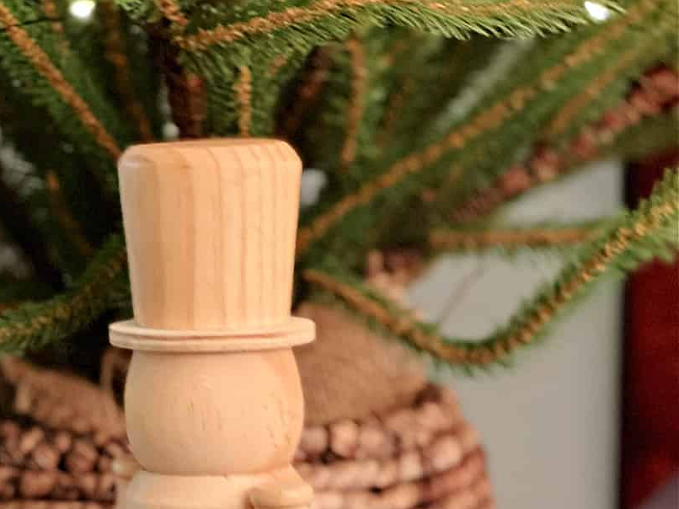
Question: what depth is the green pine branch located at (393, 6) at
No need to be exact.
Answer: 76 cm.

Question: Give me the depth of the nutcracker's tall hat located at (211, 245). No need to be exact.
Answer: 76 cm.

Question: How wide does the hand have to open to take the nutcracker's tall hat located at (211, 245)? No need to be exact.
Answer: 6 cm.

